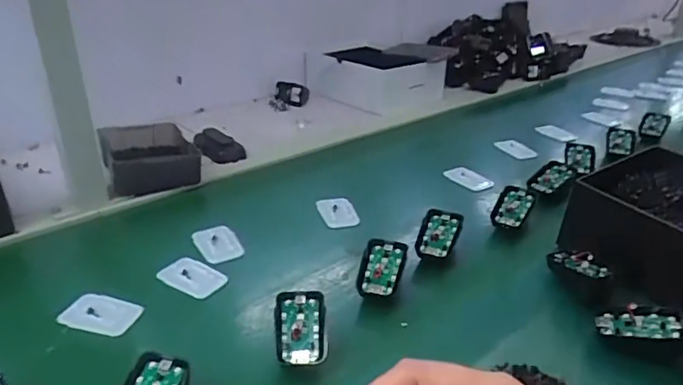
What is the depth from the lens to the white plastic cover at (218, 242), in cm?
60.7
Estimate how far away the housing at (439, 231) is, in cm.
60.4
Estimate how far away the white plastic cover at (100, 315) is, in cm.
49.9
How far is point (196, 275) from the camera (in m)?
0.549
